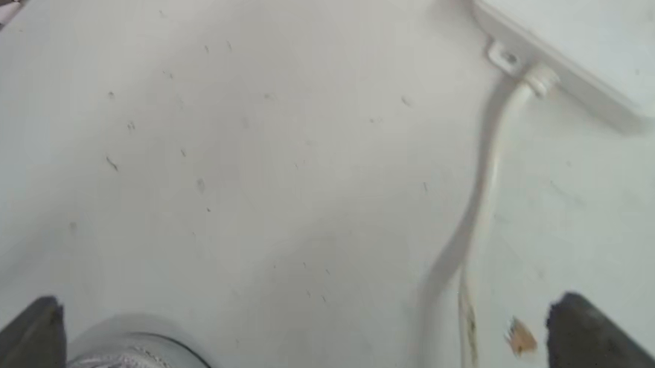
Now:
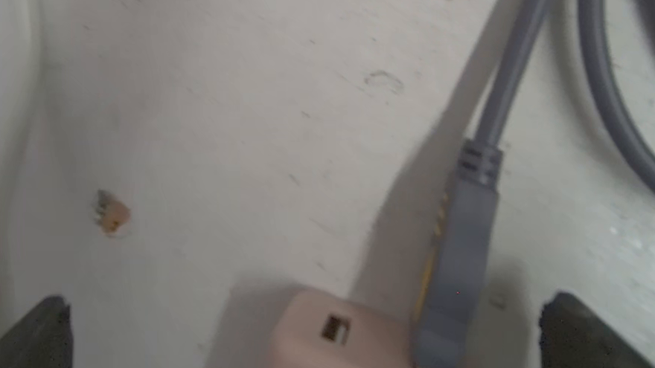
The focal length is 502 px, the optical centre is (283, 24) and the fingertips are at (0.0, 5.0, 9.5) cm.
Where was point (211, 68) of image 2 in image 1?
[632, 274]
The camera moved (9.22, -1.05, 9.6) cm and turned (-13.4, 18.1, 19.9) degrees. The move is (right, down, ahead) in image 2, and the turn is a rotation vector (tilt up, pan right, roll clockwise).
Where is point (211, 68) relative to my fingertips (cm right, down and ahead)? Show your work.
Same point in image 1: (632, 274)
Lens distortion: small
With the camera's turn undone = (632, 274) rotated by (13.4, -18.1, -19.9) degrees = (455, 36)
Disparity in x = 455 - 211 = 244 px
Pixels from centre = 455 - 283 = 172 px
Depth = (focal length × move right - pixels from centre × move ahead) / disparity = (502 × 9.22 - 172 × 9.6) / 244 = (4628.44 - 1651.2) / 244 = 2977.24 / 244 = 12.2 cm
Right of the camera = (x - centre x) × depth / focal length = (211 - 283) × 12.2 / 502 = -1.7 cm
Down from the camera = (y - centre y) × depth / focal length = (68 - 24) × 12.2 / 502 = 1.1 cm
From the fingertips = (right, down, depth) - fingertips = (-1.7, 1.1, 12.2) - (0.0, 5.0, 9.5) = (-1.7, -3.9, 2.7) cm
Would the fingertips close on that exact spot? no
